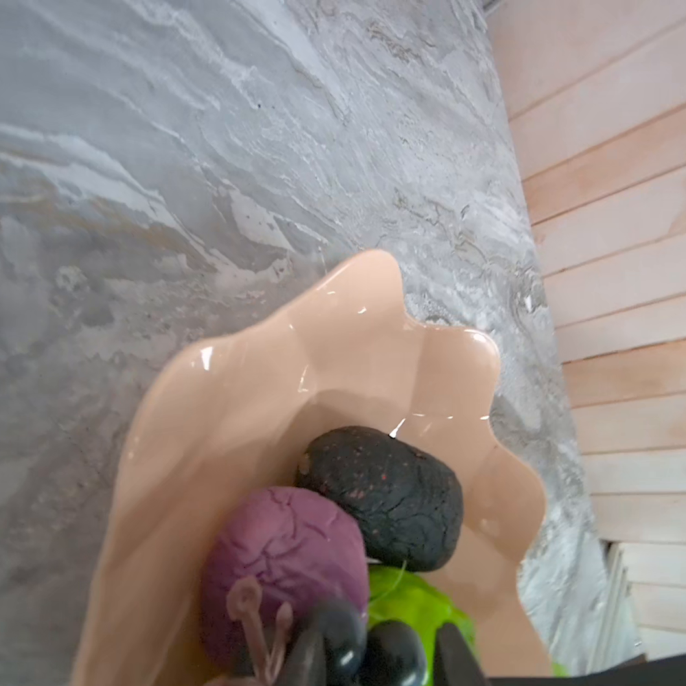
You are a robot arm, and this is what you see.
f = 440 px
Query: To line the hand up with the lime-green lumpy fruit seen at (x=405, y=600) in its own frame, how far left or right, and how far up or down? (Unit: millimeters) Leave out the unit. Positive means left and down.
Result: (-12, 52)
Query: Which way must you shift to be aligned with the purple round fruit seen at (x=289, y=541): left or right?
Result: left
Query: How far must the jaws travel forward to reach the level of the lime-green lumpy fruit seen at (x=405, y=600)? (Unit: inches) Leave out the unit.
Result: 2.2
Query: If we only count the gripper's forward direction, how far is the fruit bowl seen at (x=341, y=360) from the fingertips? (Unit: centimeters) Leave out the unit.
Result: 12.2
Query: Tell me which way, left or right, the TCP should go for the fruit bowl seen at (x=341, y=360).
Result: left
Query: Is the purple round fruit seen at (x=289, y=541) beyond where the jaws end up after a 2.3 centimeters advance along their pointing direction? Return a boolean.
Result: true
